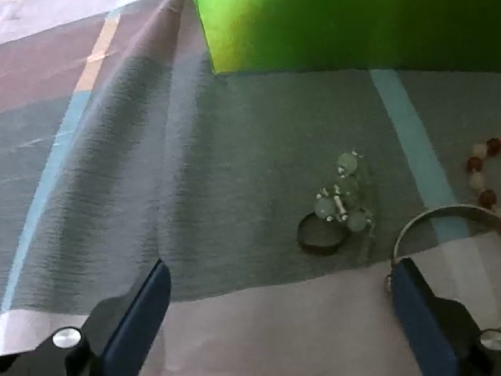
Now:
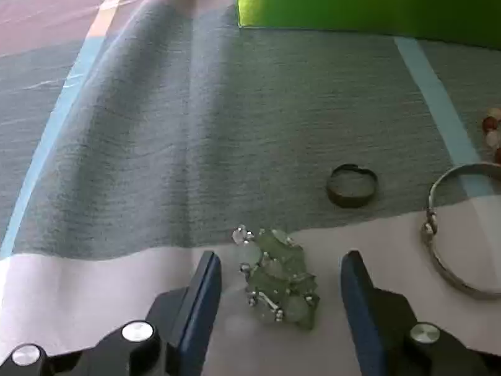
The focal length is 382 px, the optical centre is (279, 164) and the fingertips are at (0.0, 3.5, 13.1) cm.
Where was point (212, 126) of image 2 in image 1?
[182, 182]
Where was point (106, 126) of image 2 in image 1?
[87, 187]
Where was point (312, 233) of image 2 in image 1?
[274, 289]
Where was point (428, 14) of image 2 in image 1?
[407, 43]
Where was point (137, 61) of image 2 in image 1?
[115, 119]
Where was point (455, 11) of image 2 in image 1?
[433, 38]
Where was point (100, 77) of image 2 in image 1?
[82, 138]
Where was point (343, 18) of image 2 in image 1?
[317, 56]
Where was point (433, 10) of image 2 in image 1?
[412, 38]
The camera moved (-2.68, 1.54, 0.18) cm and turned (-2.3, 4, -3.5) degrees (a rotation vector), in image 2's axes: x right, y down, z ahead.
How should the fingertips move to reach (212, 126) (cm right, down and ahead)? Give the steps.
In image 1: (182, 182)
Lens distortion: small
With the camera's turn undone = (182, 182) rotated by (2.3, -4, 3.5) degrees = (153, 160)
Parallax in x = 153 - 212 = -59 px
Pixels from centre = 153 - 279 = -126 px
Depth = (focal length * move right - pixels from centre * move ahead) / parallax = (382 * (-2.68) - (-126) * 0.18) / (-59) = (-1023.76 - (-22.68)) / (-59) = -1001.08 / (-59) = 17.0 cm
Right of the camera = (x - centre x) * depth / focal length = (212 - 279) * 17.0 / 382 = -3.0 cm
Down from the camera = (y - centre y) * depth / focal length = (126 - 164) * 17.0 / 382 = -1.7 cm
Offset = (right, down, depth) - fingertips = (-3.0, -1.7, 17.0) - (0.0, 3.5, 13.1) = (-3.0, -5.2, 3.9) cm
If I closed now, would that point be between the fingertips? no
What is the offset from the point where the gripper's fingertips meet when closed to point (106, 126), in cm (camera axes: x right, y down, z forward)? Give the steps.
In image 1: (87, 187)
Lens distortion: too large to triangulate
Depth ~ 16.2 cm
Right of the camera ~ -7.9 cm
Down from the camera ~ -1.7 cm
Offset = (right, down, depth) - fingertips = (-7.9, -1.7, 16.2) - (0.0, 3.5, 13.1) = (-7.9, -5.2, 3.1) cm
If I closed now, would that point be between the fingertips? no
